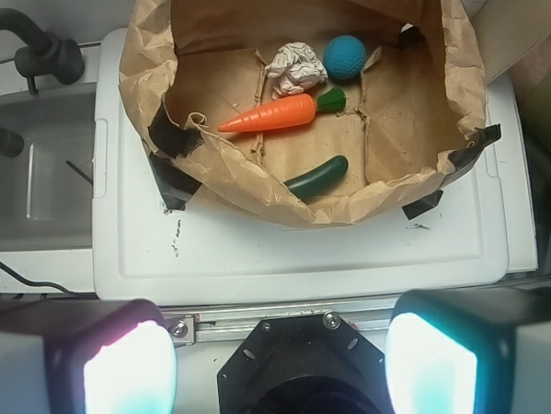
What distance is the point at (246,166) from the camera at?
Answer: The depth of the point at (246,166) is 182 mm.
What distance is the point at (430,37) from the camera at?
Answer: The depth of the point at (430,37) is 245 mm.
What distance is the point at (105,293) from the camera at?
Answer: The depth of the point at (105,293) is 285 mm.
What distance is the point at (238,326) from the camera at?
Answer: The depth of the point at (238,326) is 281 mm.
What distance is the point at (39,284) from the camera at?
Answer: The depth of the point at (39,284) is 305 mm.
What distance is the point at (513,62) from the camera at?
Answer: The depth of the point at (513,62) is 265 mm.
